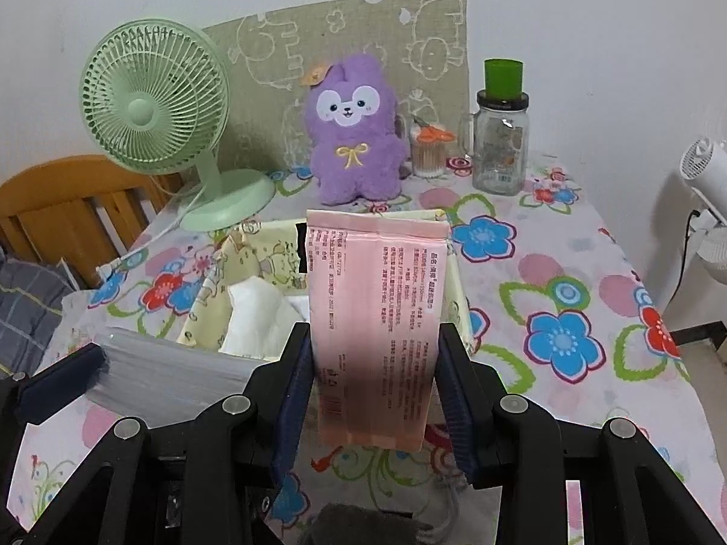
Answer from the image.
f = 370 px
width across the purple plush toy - 0.123 m
